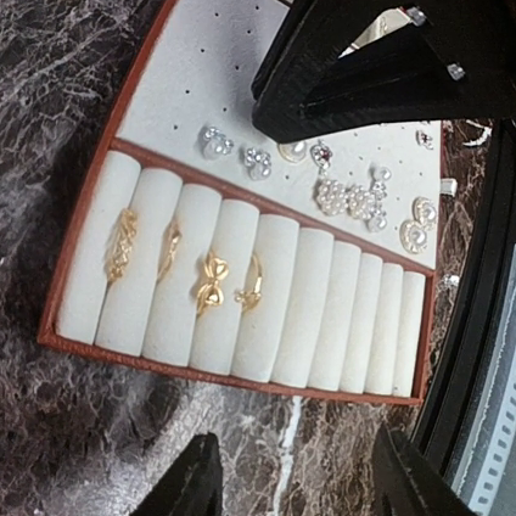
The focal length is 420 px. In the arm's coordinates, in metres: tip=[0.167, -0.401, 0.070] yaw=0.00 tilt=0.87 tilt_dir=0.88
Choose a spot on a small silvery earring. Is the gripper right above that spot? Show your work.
Small silvery earring: pixel (257, 161)
Going straight down, the gripper lands at: (202, 410)
Gap right in the image ≈ 0.008 m
Gap up in the image ≈ 0.085 m
Image right, in the arm's axes = (cos(yaw), sin(yaw)) = (cos(0.00), sin(0.00)) = (1.000, 0.000)
Image up, in the arm's axes = (-sin(yaw), cos(yaw)) = (0.000, 1.000)
Move = gap right × image right + gap up × image up = 0.008 × (1.000, 0.000) + 0.085 × (0.000, 1.000) = (0.008, 0.085) m
Target = tip + move = (0.167, -0.401) + (0.008, 0.085) = (0.175, -0.316) m
Distance to move = √(0.008² + 0.085²) = 0.085 m
Lined up (within 0.02 m)? 0.085 ≥ 0.02, so no
